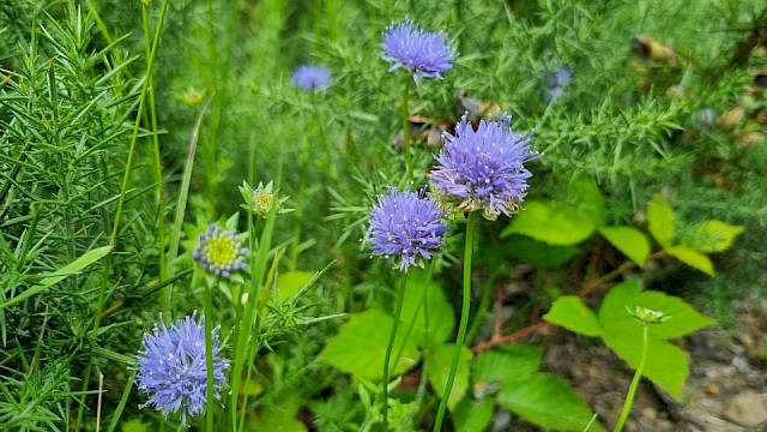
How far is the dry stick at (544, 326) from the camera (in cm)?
26.4
